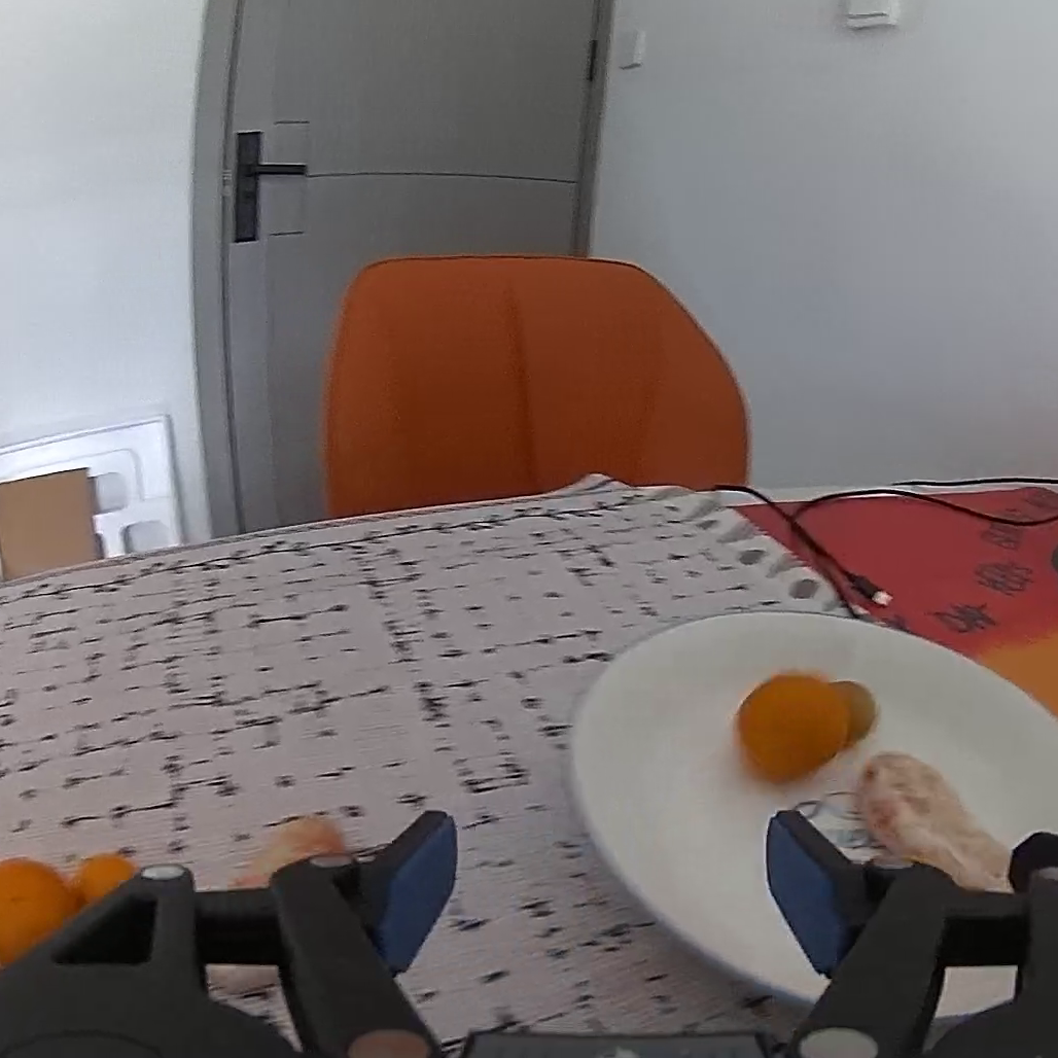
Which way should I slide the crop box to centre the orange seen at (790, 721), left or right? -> right
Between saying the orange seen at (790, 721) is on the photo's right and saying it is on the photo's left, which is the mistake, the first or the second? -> the second
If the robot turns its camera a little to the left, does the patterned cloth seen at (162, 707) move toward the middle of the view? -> yes
